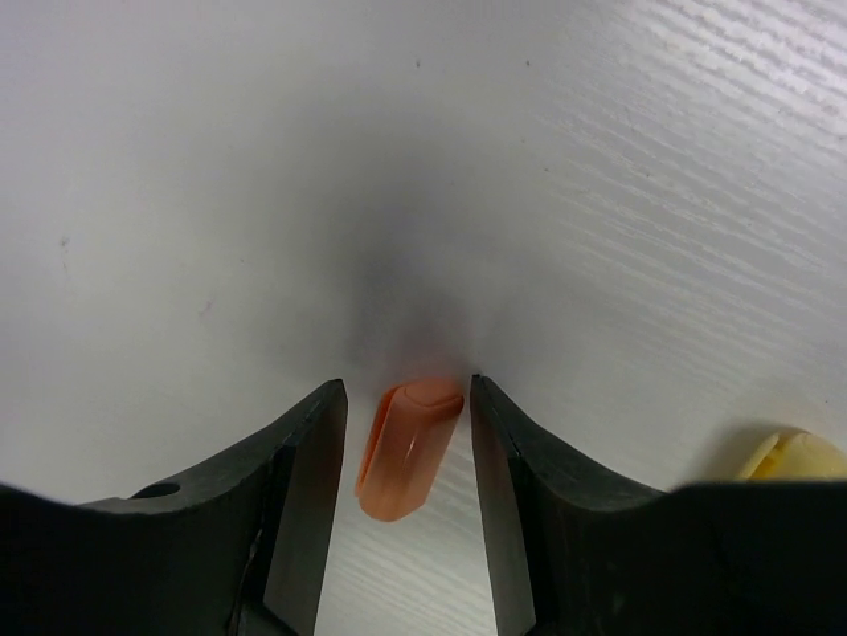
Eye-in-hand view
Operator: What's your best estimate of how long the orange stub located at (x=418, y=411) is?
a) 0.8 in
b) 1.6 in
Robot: b
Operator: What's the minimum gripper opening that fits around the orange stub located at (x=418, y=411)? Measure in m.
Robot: 0.021 m
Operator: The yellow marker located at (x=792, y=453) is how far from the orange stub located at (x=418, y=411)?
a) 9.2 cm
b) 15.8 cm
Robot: a
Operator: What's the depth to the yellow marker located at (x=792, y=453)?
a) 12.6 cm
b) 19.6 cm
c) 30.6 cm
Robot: a
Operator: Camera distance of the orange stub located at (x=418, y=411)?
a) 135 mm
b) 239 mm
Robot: a
